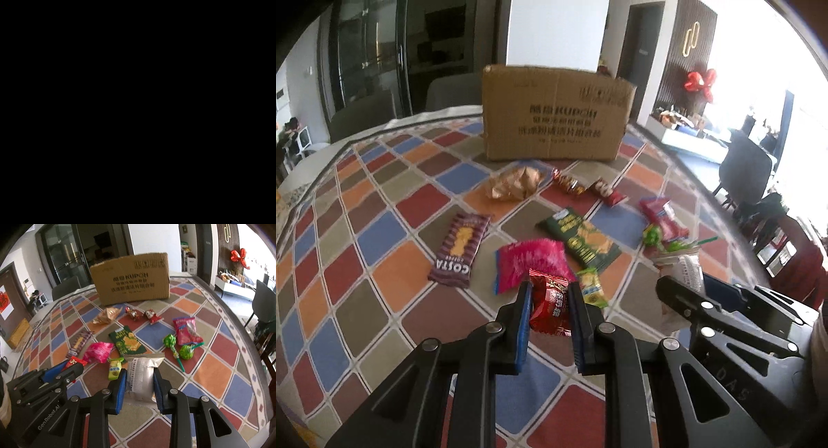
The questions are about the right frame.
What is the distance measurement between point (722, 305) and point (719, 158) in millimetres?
3301

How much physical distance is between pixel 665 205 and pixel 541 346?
243 mm

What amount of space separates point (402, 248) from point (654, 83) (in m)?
2.806

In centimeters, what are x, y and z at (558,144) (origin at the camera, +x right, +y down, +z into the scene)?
(1.3, -14.3, 31.7)

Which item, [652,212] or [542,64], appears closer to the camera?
[652,212]

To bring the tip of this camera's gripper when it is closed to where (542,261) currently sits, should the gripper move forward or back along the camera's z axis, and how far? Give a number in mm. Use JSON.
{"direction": "forward", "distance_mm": 48}

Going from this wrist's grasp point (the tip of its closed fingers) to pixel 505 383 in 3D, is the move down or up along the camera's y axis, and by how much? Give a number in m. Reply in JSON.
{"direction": "down", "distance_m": 0.082}

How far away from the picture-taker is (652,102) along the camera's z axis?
1.987 m

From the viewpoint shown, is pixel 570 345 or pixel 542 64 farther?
pixel 542 64

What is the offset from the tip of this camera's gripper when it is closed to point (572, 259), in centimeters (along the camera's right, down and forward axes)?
(2.5, -0.9, 8.8)

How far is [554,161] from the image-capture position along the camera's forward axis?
0.342 meters

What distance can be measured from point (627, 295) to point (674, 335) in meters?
0.068

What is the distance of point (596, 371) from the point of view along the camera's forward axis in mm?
66

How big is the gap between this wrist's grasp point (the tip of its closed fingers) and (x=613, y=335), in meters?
0.063

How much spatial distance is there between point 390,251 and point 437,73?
10.996 feet

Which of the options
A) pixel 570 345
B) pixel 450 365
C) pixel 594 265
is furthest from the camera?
pixel 594 265

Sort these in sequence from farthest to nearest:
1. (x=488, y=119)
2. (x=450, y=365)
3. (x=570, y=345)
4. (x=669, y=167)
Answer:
(x=669, y=167) > (x=488, y=119) > (x=570, y=345) > (x=450, y=365)

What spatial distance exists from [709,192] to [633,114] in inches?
112.10

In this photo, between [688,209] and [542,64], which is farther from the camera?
[542,64]

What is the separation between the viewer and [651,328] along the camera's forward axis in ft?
0.573

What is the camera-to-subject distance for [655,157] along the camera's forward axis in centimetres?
41.7

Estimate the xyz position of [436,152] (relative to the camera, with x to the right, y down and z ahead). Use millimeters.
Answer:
(-218, -157, 344)

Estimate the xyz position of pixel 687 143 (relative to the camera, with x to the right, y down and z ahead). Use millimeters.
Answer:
(1625, -1075, 1953)

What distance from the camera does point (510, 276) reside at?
0.177 meters

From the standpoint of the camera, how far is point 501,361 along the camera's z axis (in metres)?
0.064

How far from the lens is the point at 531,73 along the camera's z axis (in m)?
0.222

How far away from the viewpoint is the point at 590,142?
322mm
